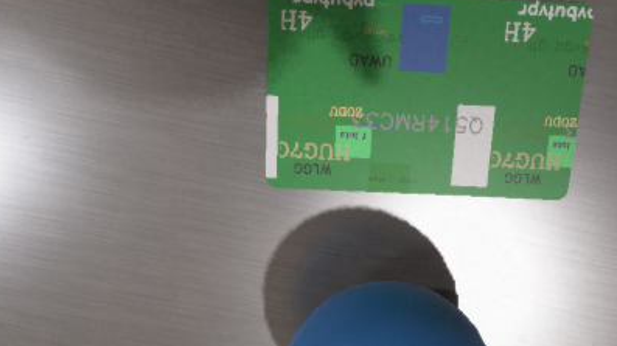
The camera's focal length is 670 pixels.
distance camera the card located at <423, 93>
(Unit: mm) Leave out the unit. 184
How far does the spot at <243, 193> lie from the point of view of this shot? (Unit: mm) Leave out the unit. 193
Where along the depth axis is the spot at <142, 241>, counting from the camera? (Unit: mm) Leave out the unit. 198
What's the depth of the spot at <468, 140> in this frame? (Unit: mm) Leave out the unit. 186
